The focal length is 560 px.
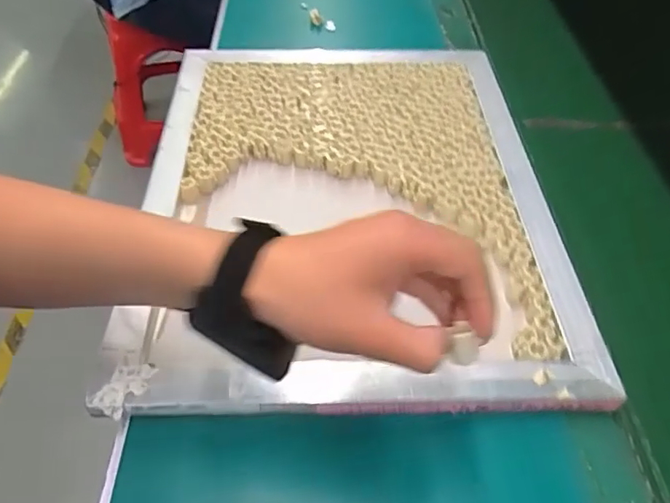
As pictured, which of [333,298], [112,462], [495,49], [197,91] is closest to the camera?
[333,298]

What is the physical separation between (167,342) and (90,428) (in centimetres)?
99.3

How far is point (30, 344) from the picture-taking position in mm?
1300

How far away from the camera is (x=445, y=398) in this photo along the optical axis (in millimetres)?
381

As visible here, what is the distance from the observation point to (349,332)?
285 millimetres

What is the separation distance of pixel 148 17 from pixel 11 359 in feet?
2.95

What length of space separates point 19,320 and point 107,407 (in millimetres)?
1086

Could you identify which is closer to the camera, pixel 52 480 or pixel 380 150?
pixel 380 150

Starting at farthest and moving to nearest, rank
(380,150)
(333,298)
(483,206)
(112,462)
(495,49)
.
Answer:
(495,49)
(380,150)
(483,206)
(112,462)
(333,298)

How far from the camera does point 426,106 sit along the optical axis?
0.61m

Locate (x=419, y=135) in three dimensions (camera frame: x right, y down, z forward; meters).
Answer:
(0.086, -0.119, 0.574)

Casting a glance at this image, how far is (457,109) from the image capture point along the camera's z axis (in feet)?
1.98

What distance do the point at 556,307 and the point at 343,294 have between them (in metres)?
0.23

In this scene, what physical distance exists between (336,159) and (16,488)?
43.35 inches

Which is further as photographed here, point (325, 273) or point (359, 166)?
point (359, 166)

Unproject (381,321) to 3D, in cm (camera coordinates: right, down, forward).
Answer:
(2.3, 3.5, 28.1)

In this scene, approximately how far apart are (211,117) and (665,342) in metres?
0.49

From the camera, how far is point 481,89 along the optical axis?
2.115ft

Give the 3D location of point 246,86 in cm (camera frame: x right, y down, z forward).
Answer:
(-10.0, -18.7, 63.0)

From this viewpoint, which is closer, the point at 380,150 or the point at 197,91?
the point at 380,150

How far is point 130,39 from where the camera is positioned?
1500 mm

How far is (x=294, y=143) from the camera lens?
1.853 feet

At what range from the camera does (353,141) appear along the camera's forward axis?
562 millimetres
